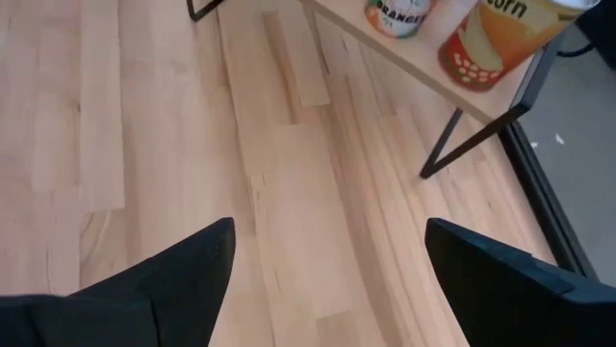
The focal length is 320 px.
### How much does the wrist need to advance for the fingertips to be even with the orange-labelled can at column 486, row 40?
Roughly 18.8 cm.

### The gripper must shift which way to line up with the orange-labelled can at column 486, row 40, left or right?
right

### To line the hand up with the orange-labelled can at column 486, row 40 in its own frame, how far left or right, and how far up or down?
14.1 cm right, 7.0 cm up.

